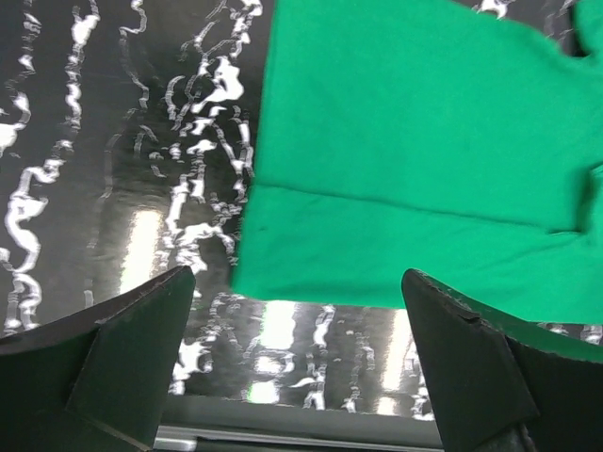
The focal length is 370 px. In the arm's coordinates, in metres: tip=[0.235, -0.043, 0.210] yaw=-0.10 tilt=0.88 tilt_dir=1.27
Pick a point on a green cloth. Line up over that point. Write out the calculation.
Green cloth: pixel (430, 143)
Where the gripper would land: (250, 247)
Error right in the image ≈ 0.186 m
Error up in the image ≈ 0.109 m
Image right, in the arm's axes = (cos(yaw), sin(yaw)) = (cos(-0.10), sin(-0.10)) = (0.995, -0.100)
Image up, in the arm's axes = (-sin(yaw), cos(yaw)) = (0.100, 0.995)
Move = error right · image right + error up · image up = 0.186 · (0.995, -0.100) + 0.109 · (0.100, 0.995) = (0.196, 0.090) m
Goal = tip + move = (0.235, -0.043) + (0.196, 0.090) = (0.431, 0.047) m
Distance to move = √(0.196² + 0.090²) = 0.216 m
Lined up before moving (within 0.02 m)? 0.216 ≥ 0.02, so no
